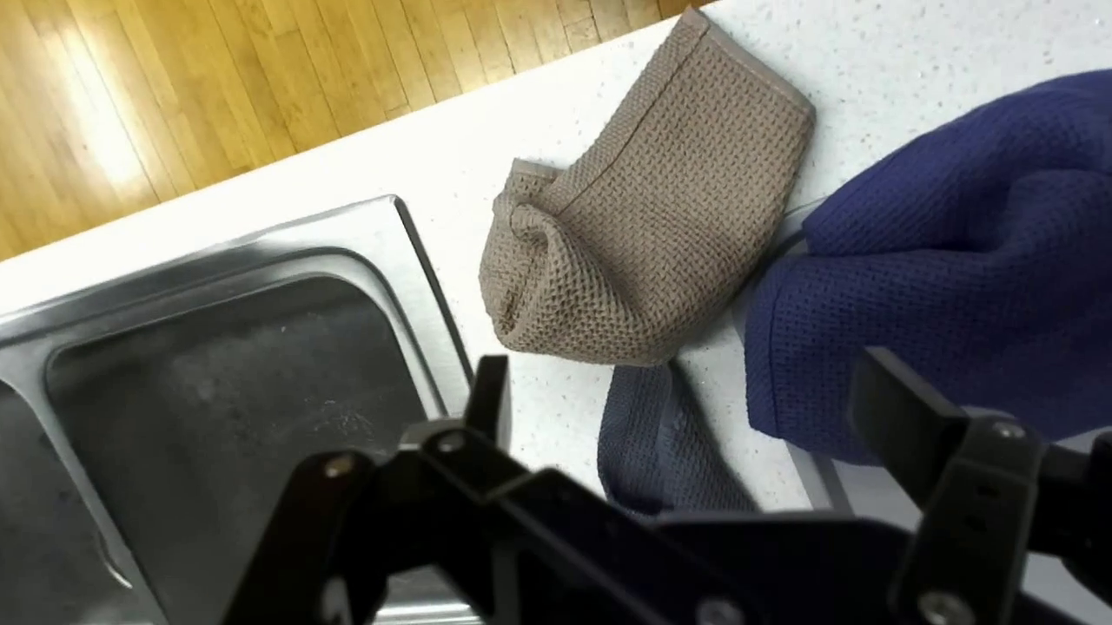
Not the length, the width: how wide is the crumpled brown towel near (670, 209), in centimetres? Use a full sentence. In reality, the crumpled brown towel near (670, 209) is 11.8 centimetres wide.
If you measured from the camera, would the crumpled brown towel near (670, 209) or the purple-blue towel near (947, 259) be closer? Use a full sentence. Looking at the crumpled brown towel near (670, 209) and the purple-blue towel near (947, 259), what sits nearer the lens is the purple-blue towel.
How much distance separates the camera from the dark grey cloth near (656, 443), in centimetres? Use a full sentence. The depth of the dark grey cloth near (656, 443) is 39.9 centimetres.
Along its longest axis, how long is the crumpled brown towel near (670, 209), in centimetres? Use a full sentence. The real-world length of the crumpled brown towel near (670, 209) comes to approximately 19.5 centimetres.
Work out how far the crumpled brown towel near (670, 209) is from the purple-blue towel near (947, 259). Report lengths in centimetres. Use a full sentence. The 3D distance between the crumpled brown towel near (670, 209) and the purple-blue towel near (947, 259) comes to 13.4 centimetres.
